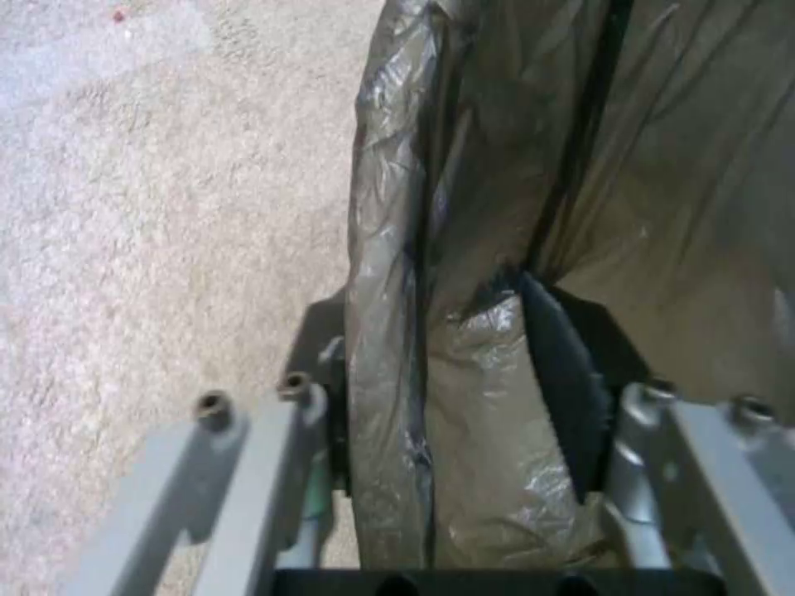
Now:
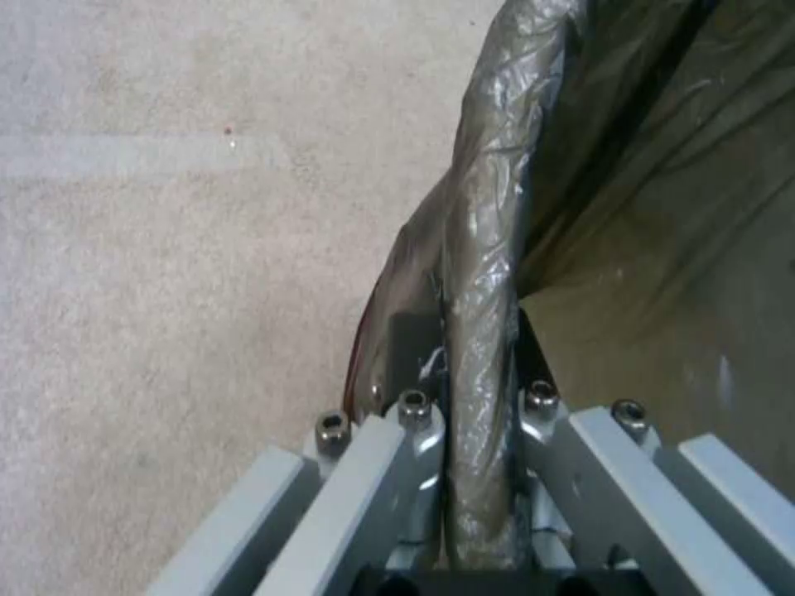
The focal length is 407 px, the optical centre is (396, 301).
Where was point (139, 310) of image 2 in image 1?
[14, 305]
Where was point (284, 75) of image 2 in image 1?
out of view
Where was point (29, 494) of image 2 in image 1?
out of view
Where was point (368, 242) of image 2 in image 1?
[338, 120]
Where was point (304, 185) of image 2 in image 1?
[236, 63]
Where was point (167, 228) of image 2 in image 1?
[46, 177]
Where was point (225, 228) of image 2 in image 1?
[129, 155]
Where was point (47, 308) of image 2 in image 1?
out of view
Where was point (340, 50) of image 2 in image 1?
out of view
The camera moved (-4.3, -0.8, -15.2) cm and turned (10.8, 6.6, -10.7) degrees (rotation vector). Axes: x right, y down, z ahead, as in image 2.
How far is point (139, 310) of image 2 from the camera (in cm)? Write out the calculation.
In image 1: (14, 305)
Lens distortion: small
Corrected for the turn = (14, 305) rotated by (-10.8, -6.6, 10.7) degrees = (-87, 302)
Shift in x = -87 − 139 = -226 px
Pixels from centre = -87 − 396 = -483 px
Depth = (focal length × move right − pixels from centre × move ahead) ÷ shift = (407 × (-4.3) − (-483) × (-15.2)) ÷ (-226) = (-1750.1 − 7341.6) ÷ (-226) = -9091.7 ÷ (-226) = 40.2 cm
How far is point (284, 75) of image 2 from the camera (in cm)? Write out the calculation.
In image 1: out of view, so can't triangulate
Depth by eye ≈ 59.7 cm
